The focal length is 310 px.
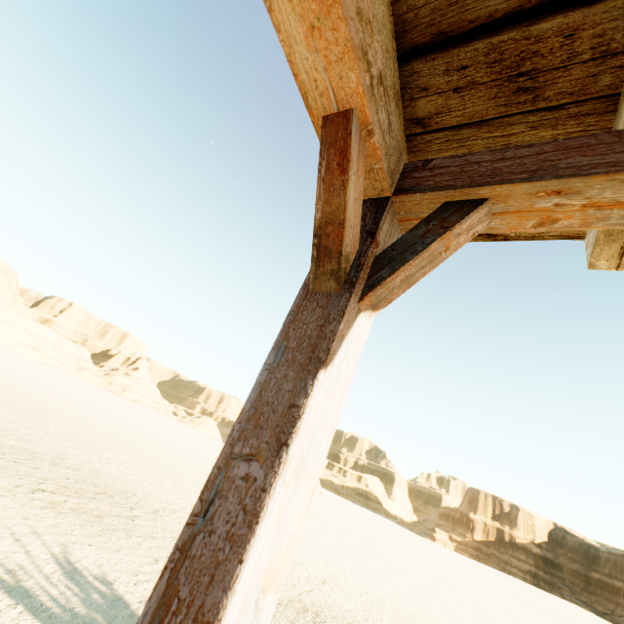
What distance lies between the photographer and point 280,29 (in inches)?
29.0

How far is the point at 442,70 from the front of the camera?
101cm

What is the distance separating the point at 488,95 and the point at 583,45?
9.0 inches

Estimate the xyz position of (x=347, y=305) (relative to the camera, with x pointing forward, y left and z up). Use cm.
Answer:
(81, -9, 2)

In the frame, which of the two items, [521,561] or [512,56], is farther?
[521,561]

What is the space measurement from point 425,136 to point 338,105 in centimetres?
49

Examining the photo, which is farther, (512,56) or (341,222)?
(512,56)

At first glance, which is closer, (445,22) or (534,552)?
(445,22)

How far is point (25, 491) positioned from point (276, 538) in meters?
7.89

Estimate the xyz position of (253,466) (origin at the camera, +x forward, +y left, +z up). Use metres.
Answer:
(0.66, 0.12, -0.33)

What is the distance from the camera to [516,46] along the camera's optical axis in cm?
90

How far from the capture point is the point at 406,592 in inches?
457

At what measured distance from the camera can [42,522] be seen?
16.4 ft

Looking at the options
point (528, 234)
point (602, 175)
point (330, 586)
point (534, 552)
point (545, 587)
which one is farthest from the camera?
point (534, 552)

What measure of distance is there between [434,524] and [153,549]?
289 feet

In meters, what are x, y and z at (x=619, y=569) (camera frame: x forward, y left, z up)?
(62.88, -61.99, -51.97)

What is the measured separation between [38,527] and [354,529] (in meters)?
25.6

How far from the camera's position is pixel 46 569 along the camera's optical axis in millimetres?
3938

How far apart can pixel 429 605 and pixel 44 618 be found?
1288 cm

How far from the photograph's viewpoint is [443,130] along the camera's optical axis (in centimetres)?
112

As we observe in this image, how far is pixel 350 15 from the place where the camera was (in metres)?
0.69

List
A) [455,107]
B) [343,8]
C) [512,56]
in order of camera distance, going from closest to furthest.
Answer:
[343,8], [512,56], [455,107]

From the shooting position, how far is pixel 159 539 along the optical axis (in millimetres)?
6363
